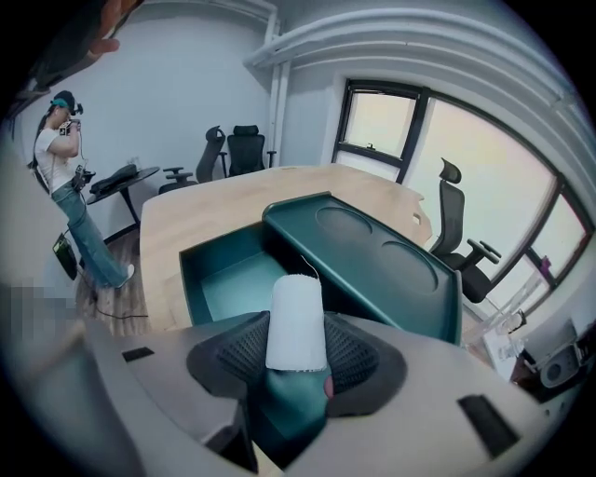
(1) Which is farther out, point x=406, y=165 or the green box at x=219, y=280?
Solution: In terms of distance to the camera, between point x=406, y=165 and the green box at x=219, y=280 the larger belongs to point x=406, y=165.
